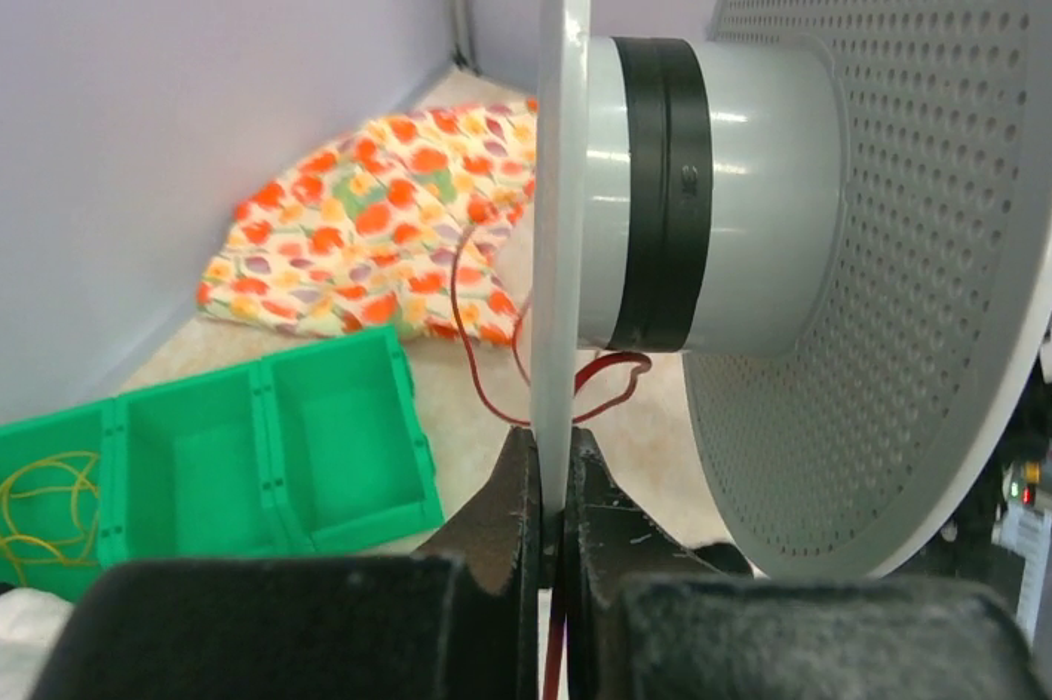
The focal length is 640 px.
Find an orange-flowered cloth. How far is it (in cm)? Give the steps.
Position in the image: (330, 266)
Edges: (238, 209), (514, 222)
Size in the image = √((514 − 238)² + (222 − 209)²) = 276 px
True size ≈ 31.1 cm
Depth = focal length × true size ÷ size in the image = 640 × 31.1 ÷ 276 = 72.1 cm
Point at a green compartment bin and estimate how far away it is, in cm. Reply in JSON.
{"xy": [58, 438], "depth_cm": 54.1}
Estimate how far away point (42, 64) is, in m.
0.497
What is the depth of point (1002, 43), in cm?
9.4
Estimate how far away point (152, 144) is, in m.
0.602
